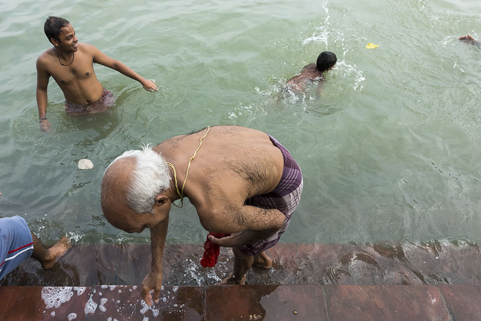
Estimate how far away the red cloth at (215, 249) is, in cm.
257.8
